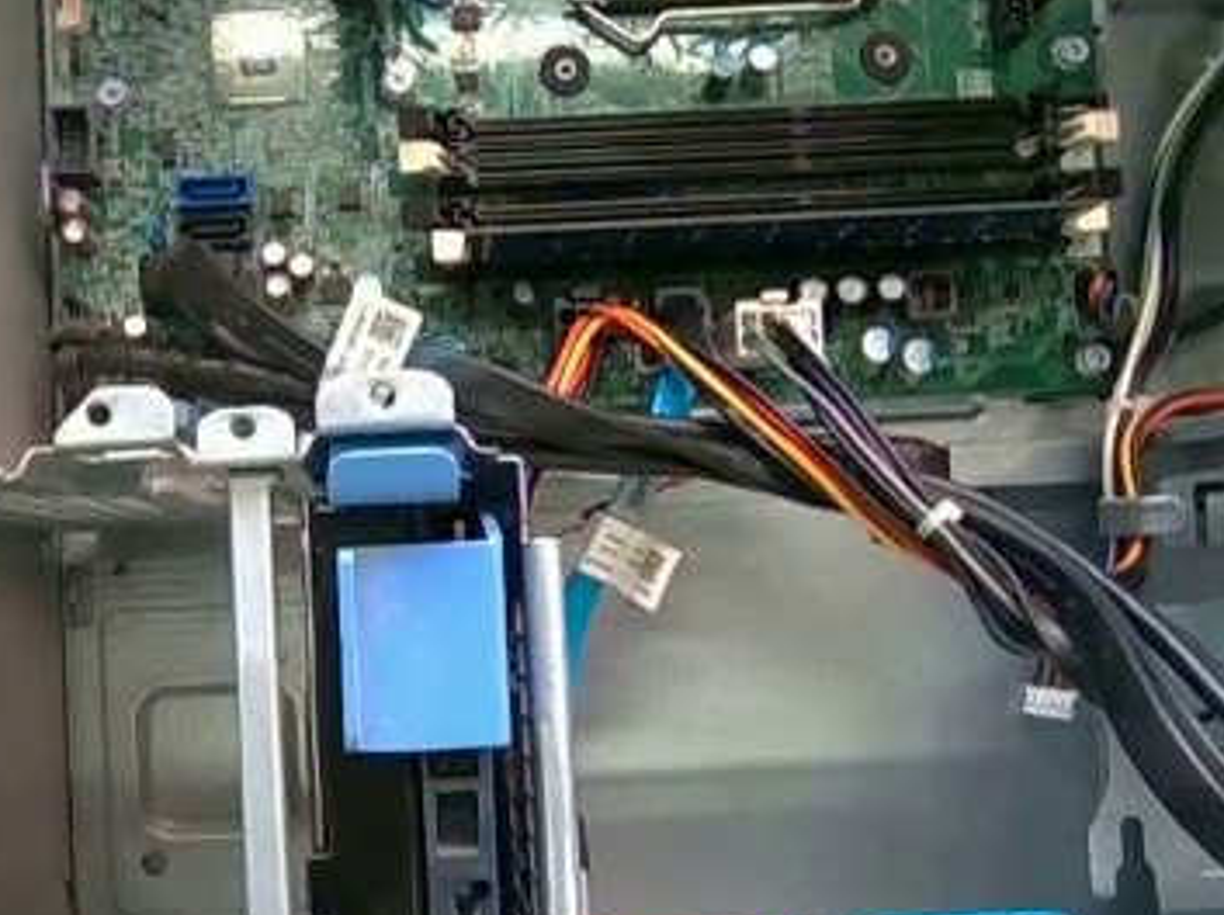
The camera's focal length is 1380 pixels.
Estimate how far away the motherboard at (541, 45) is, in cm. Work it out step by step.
Physical size: about 24.5 cm
Opposite edges: (46, 45), (1093, 45)
Size in the image = 1093 - 46 = 1047 px
Depth = focal length * physical size / size in the image = 1380 * 24.5 / 1047 = 32.3 cm
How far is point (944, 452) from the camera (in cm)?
32.3
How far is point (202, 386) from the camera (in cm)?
26.4
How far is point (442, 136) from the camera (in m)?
0.302
